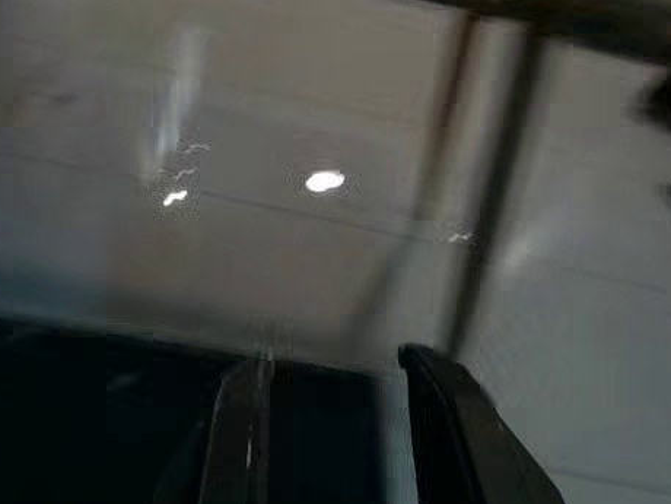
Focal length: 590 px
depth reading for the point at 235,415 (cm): 8.3
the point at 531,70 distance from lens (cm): 72.1
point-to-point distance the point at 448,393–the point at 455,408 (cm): 0.4
